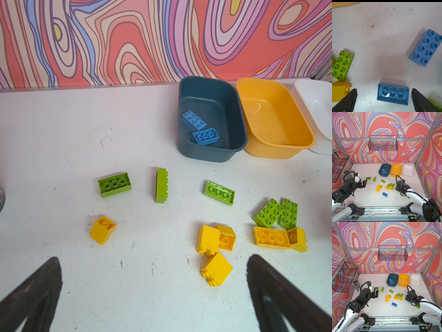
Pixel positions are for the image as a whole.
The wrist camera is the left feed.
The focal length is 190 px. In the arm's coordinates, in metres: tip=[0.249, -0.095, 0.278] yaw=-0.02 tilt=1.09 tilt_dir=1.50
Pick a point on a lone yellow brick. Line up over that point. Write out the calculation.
Lone yellow brick: at (103, 228)
Spot straight below the gripper: (132, 295)
Error right in the picture: about -0.058 m
Error up in the picture: about 0.092 m
Picture right, in the arm's axes = (cos(yaw), sin(yaw)) = (cos(-0.02), sin(-0.02)) = (1.000, -0.020)
Picture up, in the arm's axes = (-sin(yaw), cos(yaw)) = (0.020, 1.000)
Move = error right * picture right + error up * picture up = -0.058 * (1.000, -0.020) + 0.092 * (0.020, 1.000) = (-0.056, 0.093) m
New position = tip + move = (0.249, -0.095) + (-0.056, 0.093) = (0.193, -0.002) m
Length of the move = sqrt((-0.056)^2 + 0.093^2) = 0.109 m
Lined up to begin with (within 0.02 m)? 0.109 >= 0.02, so no
